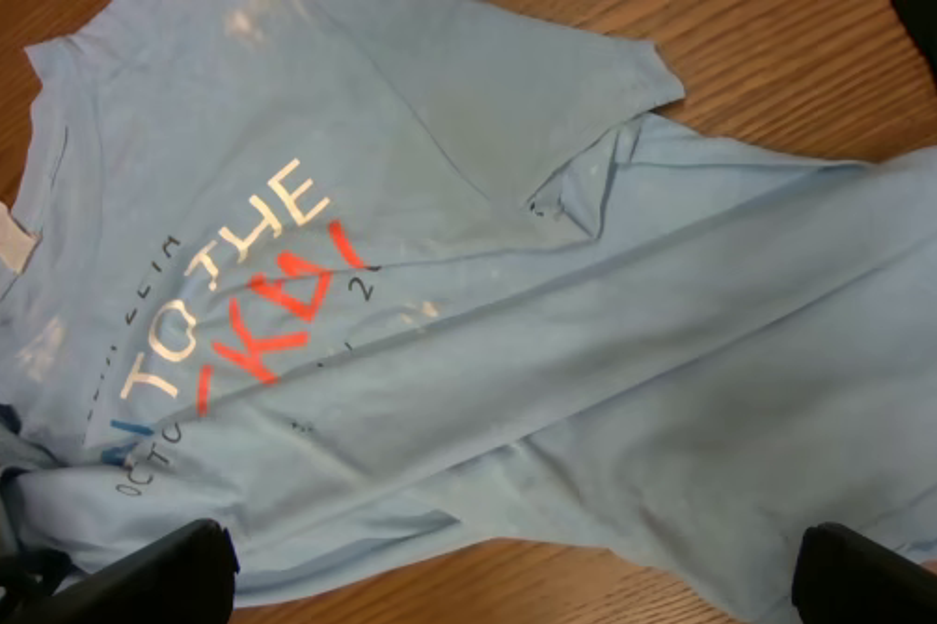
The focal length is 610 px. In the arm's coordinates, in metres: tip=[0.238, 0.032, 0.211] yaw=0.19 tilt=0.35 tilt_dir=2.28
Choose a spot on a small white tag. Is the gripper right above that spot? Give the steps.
Small white tag: pixel (12, 243)
Spot straight below the gripper: (593, 349)
Error right in the picture ≈ -0.365 m
Error up in the picture ≈ 0.054 m
Picture right, in the arm's axes = (cos(yaw), sin(yaw)) = (cos(0.19), sin(0.19)) = (0.982, 0.189)
Picture up, in the arm's axes = (-sin(yaw), cos(yaw)) = (-0.189, 0.982)
Move = error right × picture right + error up × picture up = -0.365 × (0.982, 0.189) + 0.054 × (-0.189, 0.982) = (-0.369, -0.016) m
Goal = tip + move = (0.238, 0.032) + (-0.369, -0.016) = (-0.131, 0.016) m
Distance to move = √((-0.369)² + (-0.016)²) = 0.369 m
Lined up (within 0.02 m)? 0.369 ≥ 0.02, so no
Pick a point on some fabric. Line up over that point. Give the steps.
Fabric: pixel (421, 313)
Spot straight below the gripper: (593, 349)
Error right in the picture ≈ -0.093 m
Error up in the picture ≈ 0.016 m
Picture right, in the arm's axes = (cos(yaw), sin(yaw)) = (cos(0.19), sin(0.19)) = (0.982, 0.189)
Picture up, in the arm's axes = (-sin(yaw), cos(yaw)) = (-0.189, 0.982)
Move = error right × picture right + error up × picture up = -0.093 × (0.982, 0.189) + 0.016 × (-0.189, 0.982) = (-0.094, -0.002) m
Goal = tip + move = (0.238, 0.032) + (-0.094, -0.002) = (0.144, 0.030) m
Distance to move = √((-0.094)² + (-0.002)²) = 0.094 m
Already lined up (within 0.02 m)? 0.094 ≥ 0.02, so no
